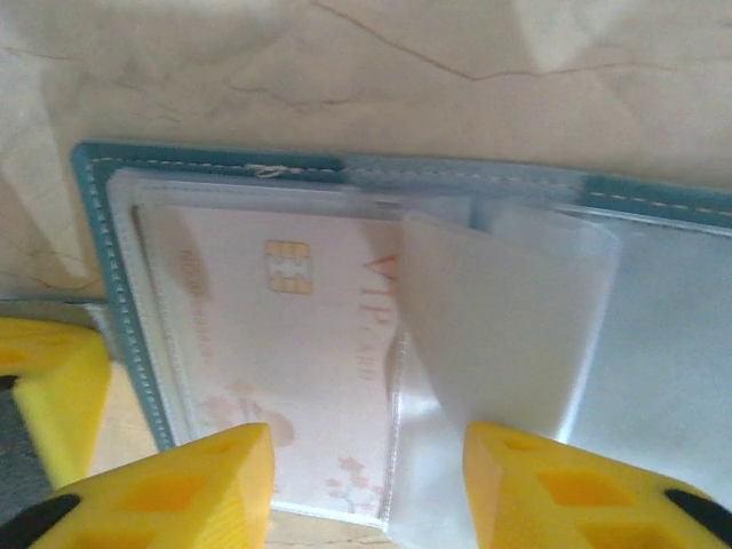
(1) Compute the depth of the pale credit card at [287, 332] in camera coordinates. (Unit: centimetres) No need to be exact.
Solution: about 10 centimetres
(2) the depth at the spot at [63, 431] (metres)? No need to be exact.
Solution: about 0.09 metres
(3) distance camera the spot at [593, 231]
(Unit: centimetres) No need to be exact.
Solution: about 8 centimetres
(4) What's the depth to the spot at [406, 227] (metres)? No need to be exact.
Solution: about 0.08 metres
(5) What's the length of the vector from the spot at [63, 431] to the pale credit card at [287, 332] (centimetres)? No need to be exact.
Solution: about 5 centimetres
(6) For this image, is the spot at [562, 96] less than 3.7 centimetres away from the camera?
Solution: no
